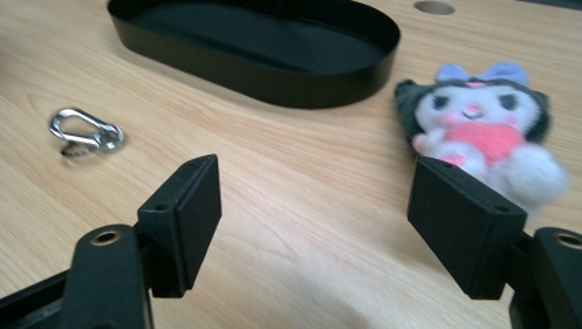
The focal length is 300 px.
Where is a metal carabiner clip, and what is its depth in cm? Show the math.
Position in the image: (106, 140)
Edge pixels: (51, 132), (121, 132)
Size in pixels = 121 - 51 = 70 px
True size ≈ 4.3 cm
Distance = focal length · true size / size in pixels = 300 · 4.3 / 70 = 18.4 cm
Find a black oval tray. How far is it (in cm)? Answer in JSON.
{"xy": [299, 52], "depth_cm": 28.1}
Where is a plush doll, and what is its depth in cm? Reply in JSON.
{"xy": [475, 118], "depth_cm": 14.8}
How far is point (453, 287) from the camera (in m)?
0.14
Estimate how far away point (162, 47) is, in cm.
25.6
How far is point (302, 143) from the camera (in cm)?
20.0
